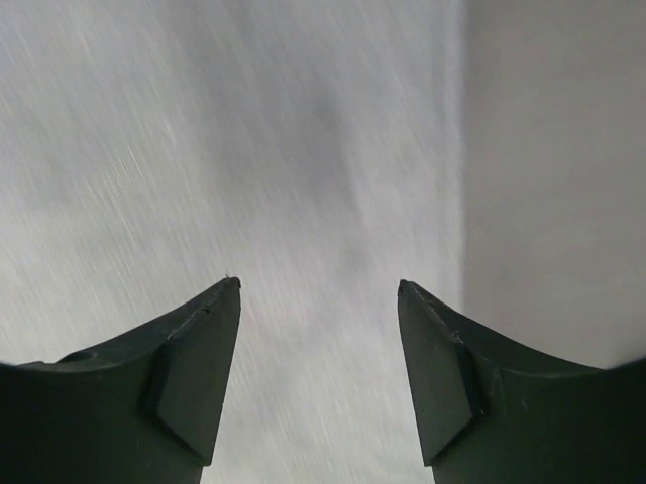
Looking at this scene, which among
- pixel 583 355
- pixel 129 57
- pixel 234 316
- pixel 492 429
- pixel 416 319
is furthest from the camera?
pixel 583 355

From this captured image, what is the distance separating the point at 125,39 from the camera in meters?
0.16

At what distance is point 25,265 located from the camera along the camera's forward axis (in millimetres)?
213

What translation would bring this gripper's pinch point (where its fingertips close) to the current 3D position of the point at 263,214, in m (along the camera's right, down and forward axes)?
(-0.027, -0.032, 0.047)

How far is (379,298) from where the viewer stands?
8.53 inches

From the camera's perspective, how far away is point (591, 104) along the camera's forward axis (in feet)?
0.56

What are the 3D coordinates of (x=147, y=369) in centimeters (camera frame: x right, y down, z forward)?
(-3.2, 2.4, 7.2)

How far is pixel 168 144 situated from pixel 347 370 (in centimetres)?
16.1

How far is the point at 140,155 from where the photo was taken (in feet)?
0.61

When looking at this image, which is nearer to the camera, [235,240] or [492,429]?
[492,429]

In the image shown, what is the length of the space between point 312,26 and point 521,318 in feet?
0.60

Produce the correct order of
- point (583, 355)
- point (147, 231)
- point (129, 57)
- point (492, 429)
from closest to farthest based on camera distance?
point (492, 429)
point (129, 57)
point (147, 231)
point (583, 355)

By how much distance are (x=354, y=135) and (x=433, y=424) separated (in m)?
0.12

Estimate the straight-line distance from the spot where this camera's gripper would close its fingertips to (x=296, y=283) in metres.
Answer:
0.07

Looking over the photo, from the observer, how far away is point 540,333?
0.735 feet

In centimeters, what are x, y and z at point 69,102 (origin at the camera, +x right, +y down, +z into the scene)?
(-11.5, -6.3, 17.6)

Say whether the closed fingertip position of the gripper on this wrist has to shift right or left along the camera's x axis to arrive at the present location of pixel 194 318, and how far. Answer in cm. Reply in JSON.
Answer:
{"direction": "left", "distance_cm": 3.1}

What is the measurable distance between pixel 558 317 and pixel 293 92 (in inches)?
7.33

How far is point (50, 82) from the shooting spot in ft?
0.56

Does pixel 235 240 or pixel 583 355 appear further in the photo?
pixel 583 355

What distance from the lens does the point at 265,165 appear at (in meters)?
0.19

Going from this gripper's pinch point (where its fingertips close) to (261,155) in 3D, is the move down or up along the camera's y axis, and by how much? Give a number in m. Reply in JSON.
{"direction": "up", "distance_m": 0.058}

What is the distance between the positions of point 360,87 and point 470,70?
0.154ft

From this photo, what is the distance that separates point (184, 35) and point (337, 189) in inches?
3.65

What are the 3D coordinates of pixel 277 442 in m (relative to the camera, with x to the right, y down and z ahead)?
(-0.032, 0.137, 0.269)

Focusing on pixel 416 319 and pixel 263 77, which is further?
pixel 263 77

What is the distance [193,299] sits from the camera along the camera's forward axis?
0.12 metres
